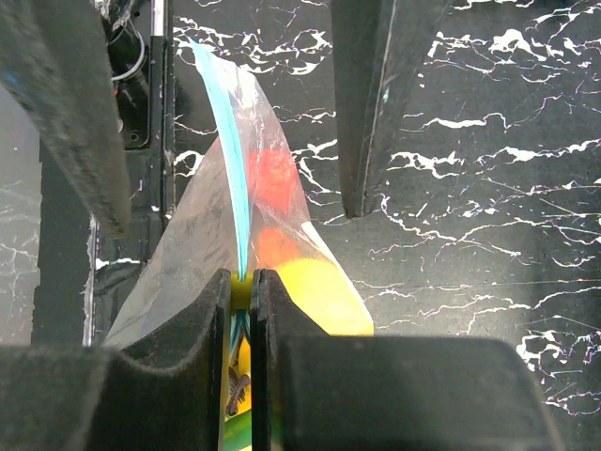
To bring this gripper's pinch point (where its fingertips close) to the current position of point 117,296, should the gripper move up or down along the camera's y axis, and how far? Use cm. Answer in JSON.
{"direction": "down", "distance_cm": 4.7}

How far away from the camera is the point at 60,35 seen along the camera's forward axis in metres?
0.08

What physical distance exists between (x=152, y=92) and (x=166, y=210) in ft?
0.41

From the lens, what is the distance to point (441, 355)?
3.5 centimetres

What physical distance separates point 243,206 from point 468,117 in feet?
1.14

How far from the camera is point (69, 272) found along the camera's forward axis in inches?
14.32

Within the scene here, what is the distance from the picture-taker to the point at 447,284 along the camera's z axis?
388 millimetres

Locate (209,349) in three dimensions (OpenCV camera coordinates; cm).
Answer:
(-1.9, 2.5, 8.2)

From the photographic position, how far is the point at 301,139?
0.41m

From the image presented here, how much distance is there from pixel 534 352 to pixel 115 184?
0.40 m

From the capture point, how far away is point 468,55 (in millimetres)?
437

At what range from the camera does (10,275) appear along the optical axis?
360 millimetres

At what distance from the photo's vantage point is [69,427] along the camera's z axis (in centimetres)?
2.8

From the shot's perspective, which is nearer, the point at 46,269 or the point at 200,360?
the point at 200,360

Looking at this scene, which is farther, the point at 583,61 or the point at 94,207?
the point at 583,61

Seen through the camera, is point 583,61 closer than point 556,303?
No

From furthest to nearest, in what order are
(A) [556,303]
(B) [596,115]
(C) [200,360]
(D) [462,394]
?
(B) [596,115] → (A) [556,303] → (C) [200,360] → (D) [462,394]

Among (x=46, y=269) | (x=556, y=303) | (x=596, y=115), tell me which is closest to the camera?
(x=46, y=269)

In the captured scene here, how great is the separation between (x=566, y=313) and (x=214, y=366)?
0.41 meters

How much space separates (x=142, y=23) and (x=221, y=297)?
16.22 inches

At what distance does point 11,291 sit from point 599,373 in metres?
0.54

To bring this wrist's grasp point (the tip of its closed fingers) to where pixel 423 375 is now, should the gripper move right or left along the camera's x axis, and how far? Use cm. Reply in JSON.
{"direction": "right", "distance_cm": 3.0}

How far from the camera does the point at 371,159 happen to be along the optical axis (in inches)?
4.06

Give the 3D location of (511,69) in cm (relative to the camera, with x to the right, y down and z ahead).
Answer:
(21.6, -16.0, 43.6)

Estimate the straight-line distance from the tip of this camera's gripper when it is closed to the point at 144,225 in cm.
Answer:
26.7

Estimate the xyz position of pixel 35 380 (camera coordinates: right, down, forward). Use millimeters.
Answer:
(-21, 12, 30)

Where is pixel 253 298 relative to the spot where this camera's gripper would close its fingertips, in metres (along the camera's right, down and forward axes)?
(0.005, 0.005, -0.017)
